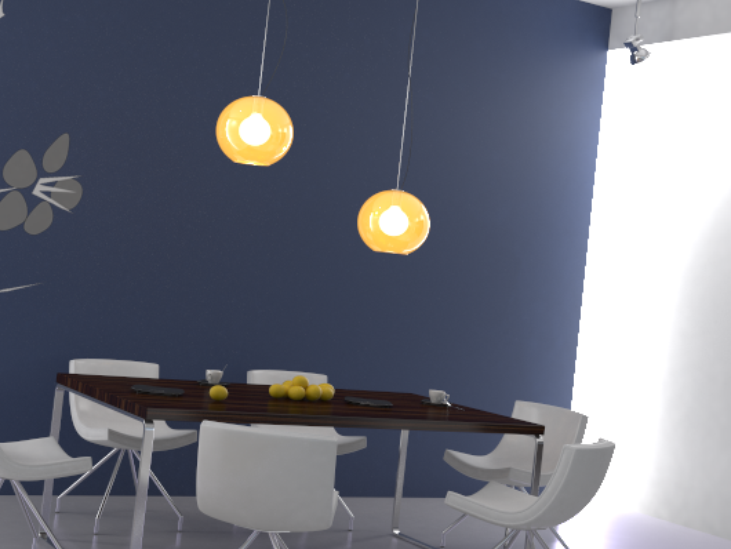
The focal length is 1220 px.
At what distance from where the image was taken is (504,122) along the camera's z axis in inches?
327

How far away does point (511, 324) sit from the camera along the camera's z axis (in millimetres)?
8435

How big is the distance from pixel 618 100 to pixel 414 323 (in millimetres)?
2477

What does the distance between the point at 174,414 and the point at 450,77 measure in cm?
392

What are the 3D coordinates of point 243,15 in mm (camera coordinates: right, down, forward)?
(-728, -1542, 7223)

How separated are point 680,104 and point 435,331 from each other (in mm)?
2373

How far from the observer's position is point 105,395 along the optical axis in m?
5.19

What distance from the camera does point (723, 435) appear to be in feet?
26.3

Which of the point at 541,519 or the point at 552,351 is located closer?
the point at 541,519

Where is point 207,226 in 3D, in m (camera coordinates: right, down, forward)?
(-0.93, -0.28, 7.18)

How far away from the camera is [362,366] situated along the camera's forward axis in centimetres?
781

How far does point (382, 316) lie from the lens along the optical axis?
7870 mm

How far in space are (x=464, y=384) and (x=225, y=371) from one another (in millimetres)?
1779

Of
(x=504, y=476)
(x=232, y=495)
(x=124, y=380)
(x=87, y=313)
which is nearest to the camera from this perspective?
(x=232, y=495)

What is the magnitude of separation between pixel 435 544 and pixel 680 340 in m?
2.63

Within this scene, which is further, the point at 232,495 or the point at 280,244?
the point at 280,244

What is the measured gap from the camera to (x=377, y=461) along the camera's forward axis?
791 centimetres

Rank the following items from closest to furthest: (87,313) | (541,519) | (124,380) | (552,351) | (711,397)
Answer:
(541,519) < (124,380) < (87,313) < (711,397) < (552,351)

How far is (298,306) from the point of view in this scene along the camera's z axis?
24.7ft

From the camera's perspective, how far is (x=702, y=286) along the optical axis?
8.26 metres

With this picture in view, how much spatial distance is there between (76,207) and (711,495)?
4429mm

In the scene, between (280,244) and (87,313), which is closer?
(87,313)

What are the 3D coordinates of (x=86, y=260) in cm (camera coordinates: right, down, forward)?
(-156, -8, 679)
